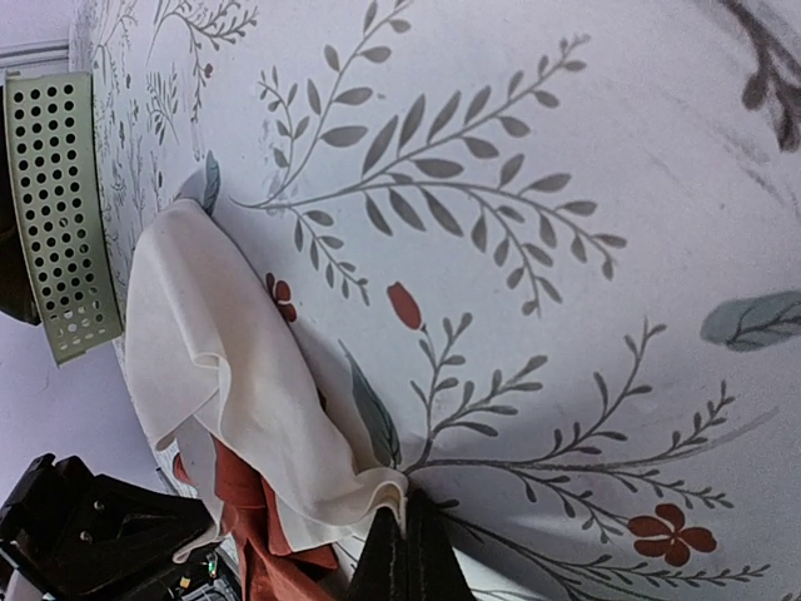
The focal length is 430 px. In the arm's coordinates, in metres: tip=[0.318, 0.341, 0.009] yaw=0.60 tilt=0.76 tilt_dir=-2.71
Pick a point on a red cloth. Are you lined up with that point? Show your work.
Red cloth: at (277, 575)
Going straight down, the gripper lands at: (417, 509)
Offset right in the image ~ -0.054 m
Offset up in the image ~ -0.065 m
Image right, in the arm's axes = (cos(yaw), sin(yaw)) = (cos(0.60), sin(0.60)) = (0.825, 0.565)
Image up, in the arm's axes = (-sin(yaw), cos(yaw)) = (-0.565, 0.825)
Move = offset right * image right + offset up * image up = -0.054 * (0.825, 0.565) + (-0.065) * (-0.565, 0.825) = (-0.008, -0.084) m
Goal = tip + move = (0.318, 0.341) + (-0.008, -0.084) = (0.310, 0.257) m
Distance to move = sqrt((-0.008)**2 + (-0.084)**2) = 0.084 m
Lined up (within 0.02 m)? 0.084 >= 0.02, so no
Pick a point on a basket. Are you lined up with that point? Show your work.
Basket: at (59, 212)
Going straight down, the gripper lands at: (417, 509)
Offset right in the image ~ -0.379 m
Offset up in the image ~ 0.067 m
Image right, in the arm's axes = (cos(yaw), sin(yaw)) = (cos(0.60), sin(0.60)) = (0.825, 0.565)
Image up, in the arm's axes = (-sin(yaw), cos(yaw)) = (-0.565, 0.825)
Move = offset right * image right + offset up * image up = -0.379 * (0.825, 0.565) + 0.067 * (-0.565, 0.825) = (-0.351, -0.159) m
Goal = tip + move = (0.318, 0.341) + (-0.351, -0.159) = (-0.033, 0.182) m
Distance to move = sqrt((-0.351)**2 + (-0.159)**2) = 0.385 m
Lined up (within 0.02 m)? 0.385 >= 0.02, so no
